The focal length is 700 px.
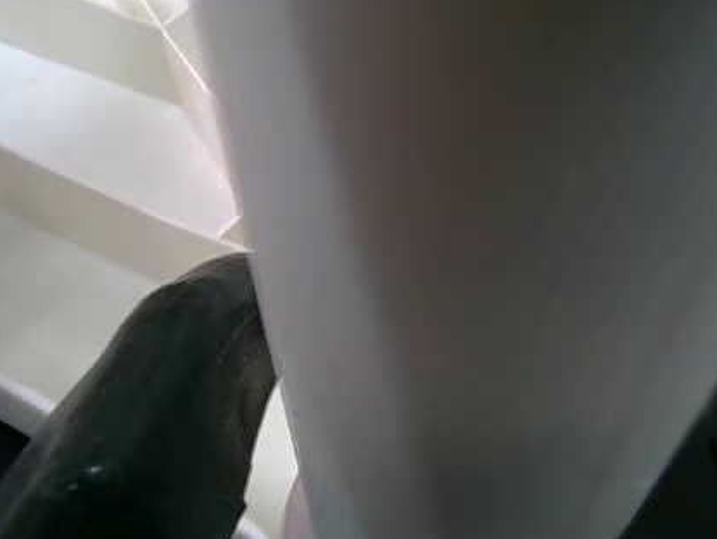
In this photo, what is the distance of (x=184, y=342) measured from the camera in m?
0.067

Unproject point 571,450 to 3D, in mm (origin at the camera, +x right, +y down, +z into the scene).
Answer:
(17, 15, 57)

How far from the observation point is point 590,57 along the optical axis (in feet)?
0.118

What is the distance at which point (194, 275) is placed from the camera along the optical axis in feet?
0.251

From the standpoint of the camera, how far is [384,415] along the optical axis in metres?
0.060

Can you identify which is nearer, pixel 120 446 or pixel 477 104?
pixel 477 104

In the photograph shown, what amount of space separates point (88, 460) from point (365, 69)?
1.59 inches

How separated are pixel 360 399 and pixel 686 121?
0.035 m

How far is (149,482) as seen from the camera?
0.198 feet

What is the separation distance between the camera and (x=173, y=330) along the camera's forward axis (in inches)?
2.66

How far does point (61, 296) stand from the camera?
17.3 centimetres

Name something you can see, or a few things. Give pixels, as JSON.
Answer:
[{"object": "leg", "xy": [515, 147]}]

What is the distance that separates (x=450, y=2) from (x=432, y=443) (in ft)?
0.121

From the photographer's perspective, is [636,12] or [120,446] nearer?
[636,12]

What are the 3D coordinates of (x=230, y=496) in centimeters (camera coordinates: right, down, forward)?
(-1.2, 2.1, 7.0)

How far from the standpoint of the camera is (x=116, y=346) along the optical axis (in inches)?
2.65
